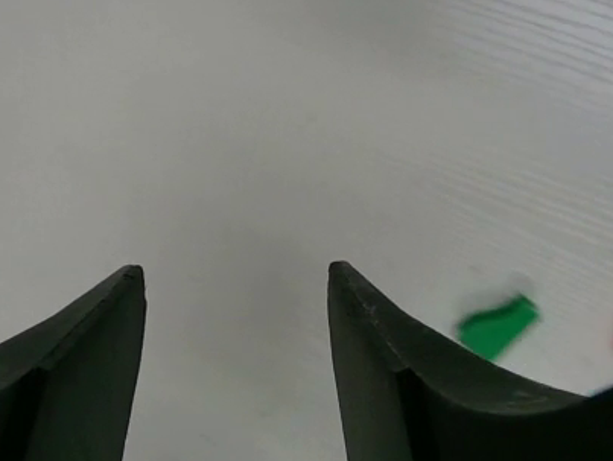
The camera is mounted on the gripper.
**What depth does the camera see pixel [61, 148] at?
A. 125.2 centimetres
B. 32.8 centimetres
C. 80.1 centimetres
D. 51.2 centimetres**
B.

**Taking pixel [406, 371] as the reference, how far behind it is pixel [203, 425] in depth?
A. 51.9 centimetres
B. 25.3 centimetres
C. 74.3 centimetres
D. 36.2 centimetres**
B.

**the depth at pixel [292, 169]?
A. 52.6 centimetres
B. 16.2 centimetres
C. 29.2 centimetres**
C.

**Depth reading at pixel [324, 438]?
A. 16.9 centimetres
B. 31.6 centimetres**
B.

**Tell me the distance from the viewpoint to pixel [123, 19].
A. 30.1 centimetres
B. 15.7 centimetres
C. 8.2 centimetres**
A.

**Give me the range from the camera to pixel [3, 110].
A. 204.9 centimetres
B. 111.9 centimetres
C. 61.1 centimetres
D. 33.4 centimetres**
D.

